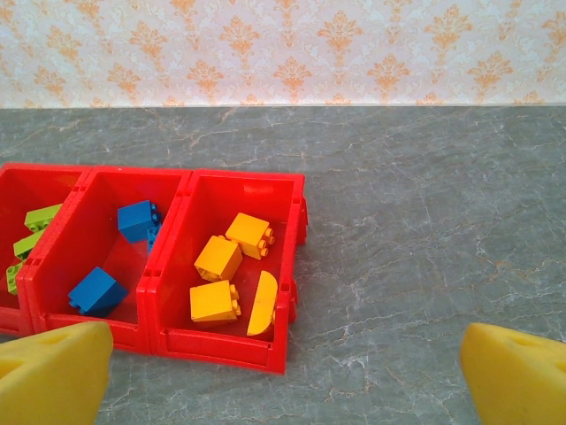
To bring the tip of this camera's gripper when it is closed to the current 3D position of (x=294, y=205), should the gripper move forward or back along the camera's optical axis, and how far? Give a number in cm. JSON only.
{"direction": "forward", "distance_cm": 23.4}

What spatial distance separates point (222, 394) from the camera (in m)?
0.31

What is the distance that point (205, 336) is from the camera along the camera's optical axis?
0.966 ft

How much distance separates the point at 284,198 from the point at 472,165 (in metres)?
0.25

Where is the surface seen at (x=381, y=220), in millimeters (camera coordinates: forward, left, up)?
(403, -111, -12)

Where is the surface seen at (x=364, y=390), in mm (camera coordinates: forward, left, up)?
(301, -68, -158)

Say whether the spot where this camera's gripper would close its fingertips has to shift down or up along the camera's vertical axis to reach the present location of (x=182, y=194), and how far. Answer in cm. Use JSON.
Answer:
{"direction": "up", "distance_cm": 5.1}

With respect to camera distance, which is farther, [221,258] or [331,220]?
[331,220]

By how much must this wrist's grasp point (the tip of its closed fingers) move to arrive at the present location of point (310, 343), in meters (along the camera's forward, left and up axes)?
(0.235, -0.023, -0.092)

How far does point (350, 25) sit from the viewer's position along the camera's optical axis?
0.46m

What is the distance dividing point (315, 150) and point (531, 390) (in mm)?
427

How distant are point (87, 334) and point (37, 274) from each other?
0.966ft

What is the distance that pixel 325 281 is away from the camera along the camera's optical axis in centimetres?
36.4

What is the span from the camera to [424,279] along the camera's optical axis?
355 mm

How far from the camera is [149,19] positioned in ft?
1.60

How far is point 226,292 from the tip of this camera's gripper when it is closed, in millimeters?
247

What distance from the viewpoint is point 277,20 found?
471mm

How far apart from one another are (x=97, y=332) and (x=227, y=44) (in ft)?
1.65

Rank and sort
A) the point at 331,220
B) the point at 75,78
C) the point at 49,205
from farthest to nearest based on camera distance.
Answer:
the point at 75,78 > the point at 49,205 > the point at 331,220

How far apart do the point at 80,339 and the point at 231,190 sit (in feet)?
0.96

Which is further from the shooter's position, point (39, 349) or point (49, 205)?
point (49, 205)

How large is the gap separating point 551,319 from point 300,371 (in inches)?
9.41

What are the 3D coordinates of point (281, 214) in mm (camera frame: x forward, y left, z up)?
(385, 5, -6)

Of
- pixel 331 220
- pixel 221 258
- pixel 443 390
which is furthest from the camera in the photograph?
pixel 331 220

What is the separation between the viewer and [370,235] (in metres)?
0.39

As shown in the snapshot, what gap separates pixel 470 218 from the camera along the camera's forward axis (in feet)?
1.28

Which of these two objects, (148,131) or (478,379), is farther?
(148,131)
